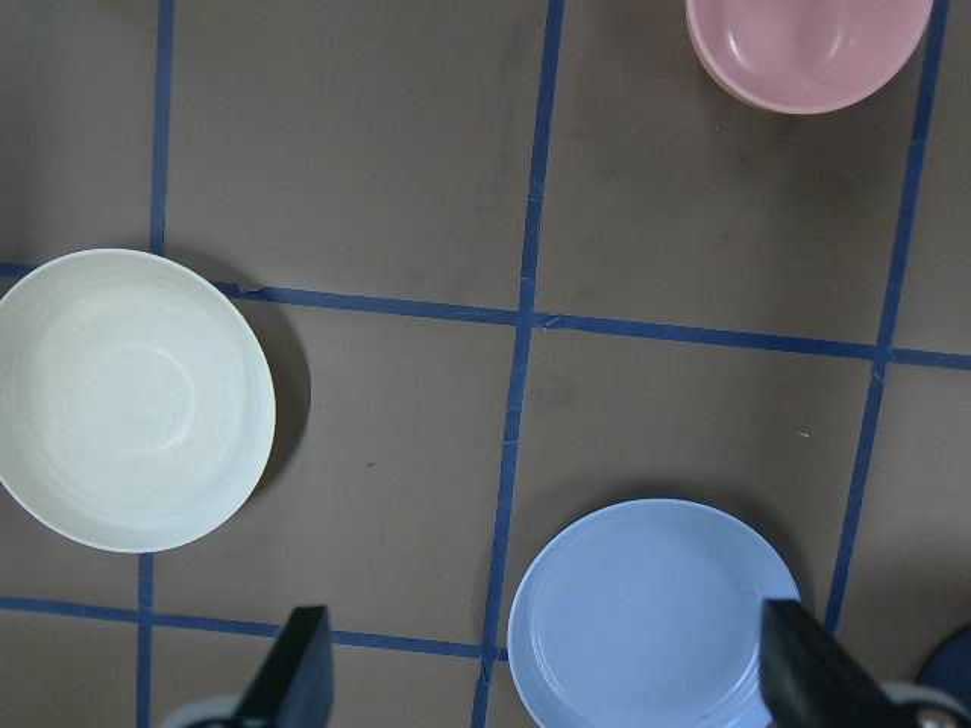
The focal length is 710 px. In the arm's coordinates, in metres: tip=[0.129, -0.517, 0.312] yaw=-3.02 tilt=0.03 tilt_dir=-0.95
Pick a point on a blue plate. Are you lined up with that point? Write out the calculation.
Blue plate: pixel (634, 622)
Spot straight below the gripper: (515, 410)
Offset right in the image ~ 0.081 m
Offset up in the image ~ -0.153 m
Image right, in the arm's axes = (cos(yaw), sin(yaw)) = (cos(-3.02), sin(-3.02)) = (-0.993, -0.121)
Image up, in the arm's axes = (-sin(yaw), cos(yaw)) = (0.121, -0.993)
Move = offset right * image right + offset up * image up = 0.081 * (-0.993, -0.121) + (-0.153) * (0.121, -0.993) = (-0.099, 0.142) m
New position = tip + move = (0.129, -0.517) + (-0.099, 0.142) = (0.030, -0.375) m
Length of the move = sqrt((-0.099)**2 + 0.142**2) = 0.173 m
Lined up (within 0.02 m)? 0.173 >= 0.02, so no
